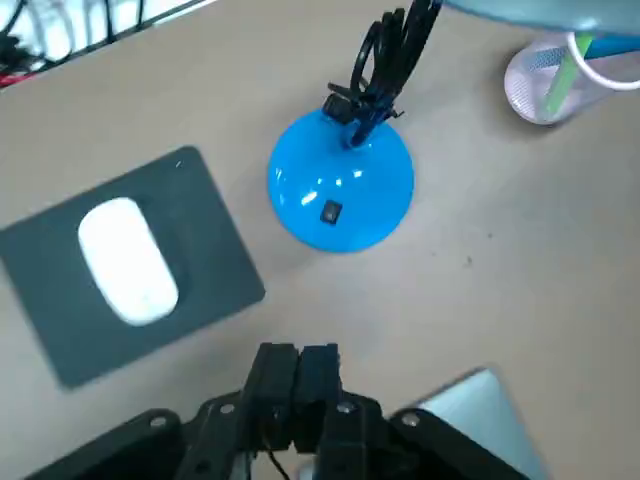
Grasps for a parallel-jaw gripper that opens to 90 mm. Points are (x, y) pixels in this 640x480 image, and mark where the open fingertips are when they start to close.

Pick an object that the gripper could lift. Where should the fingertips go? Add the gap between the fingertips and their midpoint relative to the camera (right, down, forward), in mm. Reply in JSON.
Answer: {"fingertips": [[103, 296], [155, 212]], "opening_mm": 90, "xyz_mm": [-178, 10, 354]}

